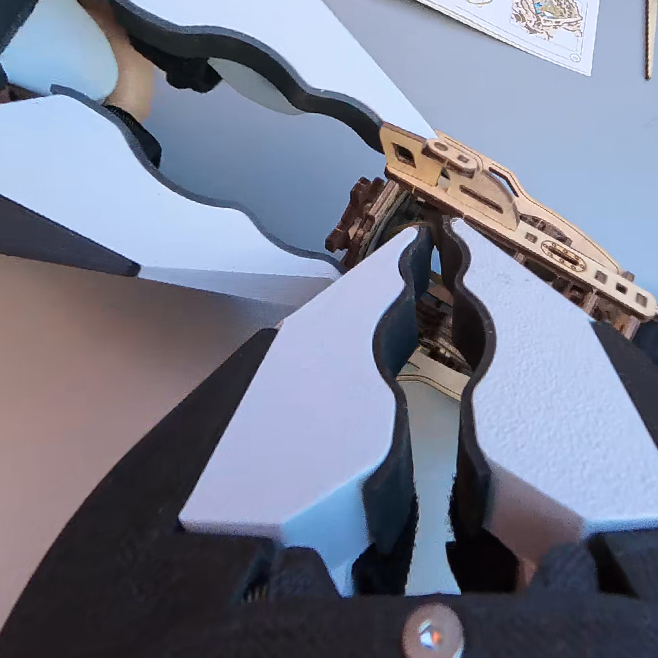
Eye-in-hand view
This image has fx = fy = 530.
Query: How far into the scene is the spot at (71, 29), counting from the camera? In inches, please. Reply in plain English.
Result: The camera sees the spot at (71, 29) at a depth of 5.5 in.
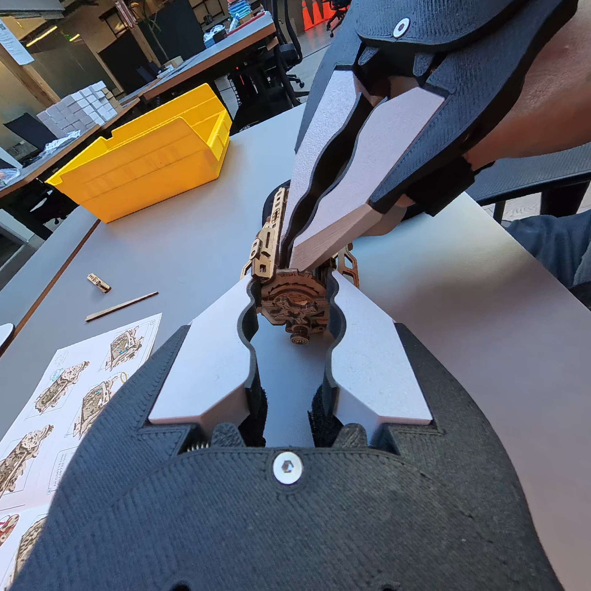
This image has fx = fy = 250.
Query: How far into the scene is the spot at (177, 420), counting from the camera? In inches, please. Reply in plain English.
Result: The camera sees the spot at (177, 420) at a depth of 2.5 in.
